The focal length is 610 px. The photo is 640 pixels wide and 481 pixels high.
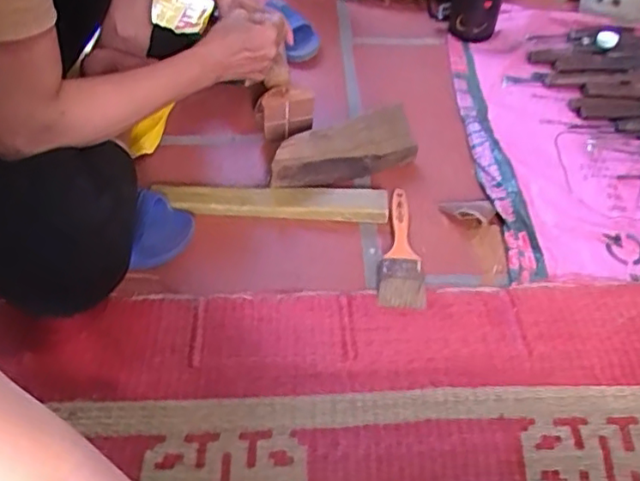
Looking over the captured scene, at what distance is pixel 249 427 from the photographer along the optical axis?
55.3cm

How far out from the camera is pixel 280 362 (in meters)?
0.60

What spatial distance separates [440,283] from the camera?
67.4 cm

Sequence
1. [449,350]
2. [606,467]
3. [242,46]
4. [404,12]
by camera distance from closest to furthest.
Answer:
1. [606,467]
2. [449,350]
3. [242,46]
4. [404,12]

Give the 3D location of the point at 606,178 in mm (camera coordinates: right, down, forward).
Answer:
(355, -77, 760)

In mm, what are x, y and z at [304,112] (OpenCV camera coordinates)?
(-19, -159, 758)

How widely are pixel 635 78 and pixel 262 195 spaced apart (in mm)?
575

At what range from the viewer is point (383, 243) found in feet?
2.32

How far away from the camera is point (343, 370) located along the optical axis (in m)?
0.60

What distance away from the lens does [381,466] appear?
53.2 centimetres

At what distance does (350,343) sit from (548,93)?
511mm

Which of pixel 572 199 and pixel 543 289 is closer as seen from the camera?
pixel 543 289

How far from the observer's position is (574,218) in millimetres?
719

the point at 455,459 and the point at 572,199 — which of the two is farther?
the point at 572,199

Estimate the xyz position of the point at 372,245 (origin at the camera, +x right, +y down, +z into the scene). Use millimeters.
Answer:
(61, 5, 708)

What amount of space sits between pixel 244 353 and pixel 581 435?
319 millimetres

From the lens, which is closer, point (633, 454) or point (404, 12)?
point (633, 454)

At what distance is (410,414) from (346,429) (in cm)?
6.2

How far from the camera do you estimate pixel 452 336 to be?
0.61 metres

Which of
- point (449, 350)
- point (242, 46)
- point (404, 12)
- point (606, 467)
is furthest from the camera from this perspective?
point (404, 12)

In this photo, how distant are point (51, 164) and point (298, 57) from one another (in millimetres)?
414

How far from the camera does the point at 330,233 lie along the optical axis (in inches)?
28.10

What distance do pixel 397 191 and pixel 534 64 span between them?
0.38 m
